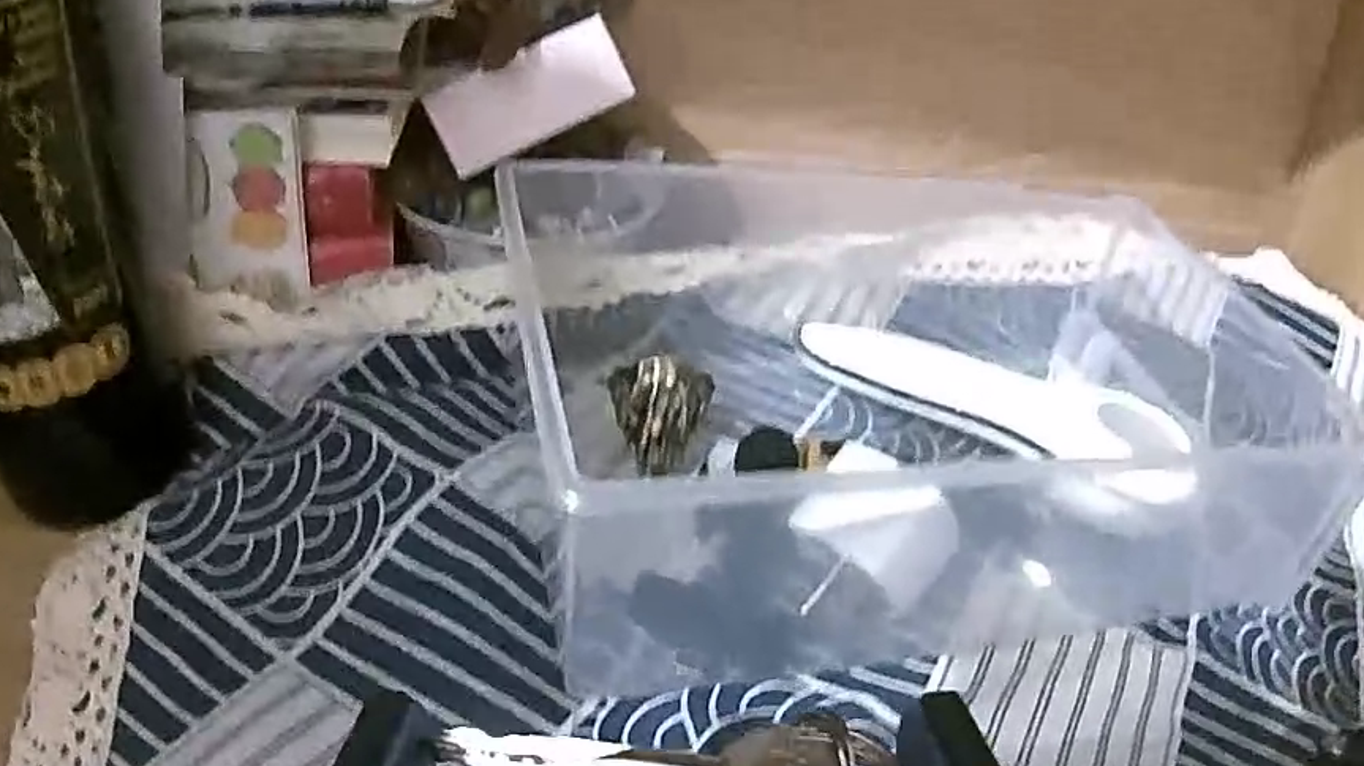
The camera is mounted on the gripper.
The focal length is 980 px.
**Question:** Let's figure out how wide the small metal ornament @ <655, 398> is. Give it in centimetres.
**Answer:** ~3.1 centimetres

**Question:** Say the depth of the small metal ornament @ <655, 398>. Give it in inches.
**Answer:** ~11.5 inches

